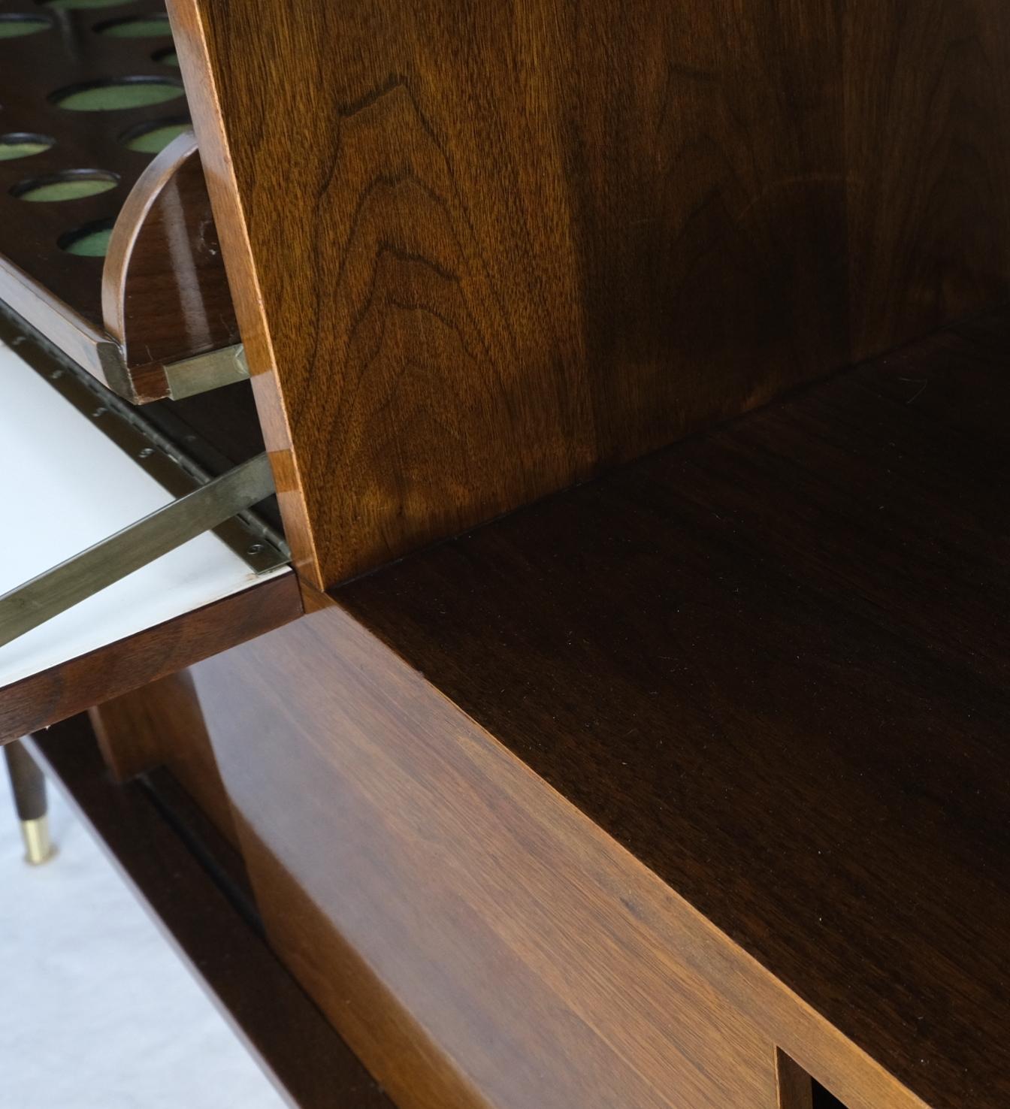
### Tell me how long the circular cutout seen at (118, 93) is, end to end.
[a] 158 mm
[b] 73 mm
b

